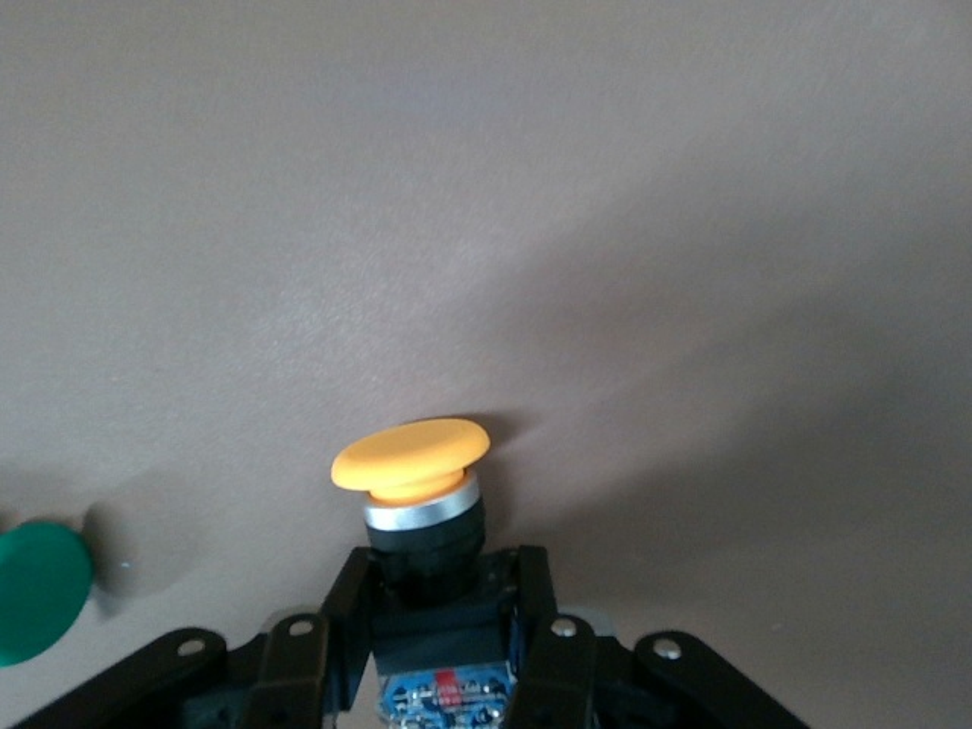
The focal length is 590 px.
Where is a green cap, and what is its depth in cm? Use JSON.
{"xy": [29, 590], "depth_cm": 14.9}
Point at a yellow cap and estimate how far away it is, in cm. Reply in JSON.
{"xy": [412, 453], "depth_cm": 14.1}
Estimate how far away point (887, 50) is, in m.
0.131
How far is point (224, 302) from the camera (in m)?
0.164
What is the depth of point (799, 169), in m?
0.137
